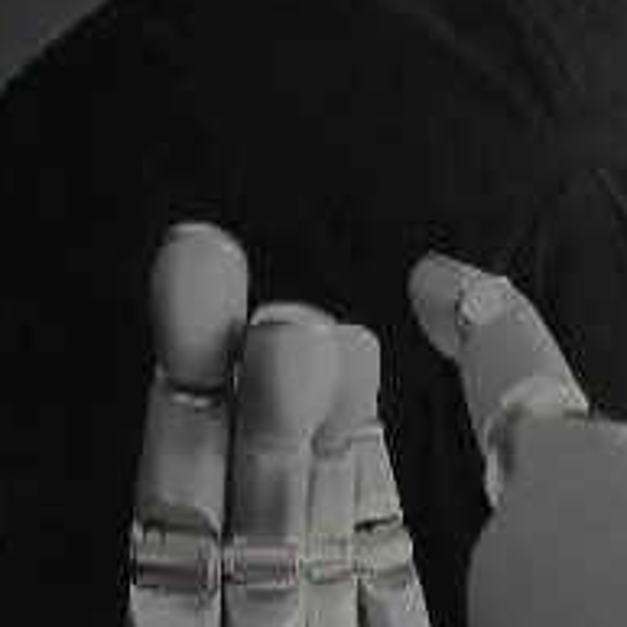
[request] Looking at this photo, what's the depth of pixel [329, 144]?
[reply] 0.690 meters.
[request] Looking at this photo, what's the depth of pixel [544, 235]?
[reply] 0.809 meters.
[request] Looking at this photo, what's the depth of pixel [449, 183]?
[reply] 0.758 meters.
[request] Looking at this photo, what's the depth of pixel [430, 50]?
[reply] 0.813 meters.
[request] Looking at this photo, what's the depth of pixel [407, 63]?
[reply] 0.786 meters.
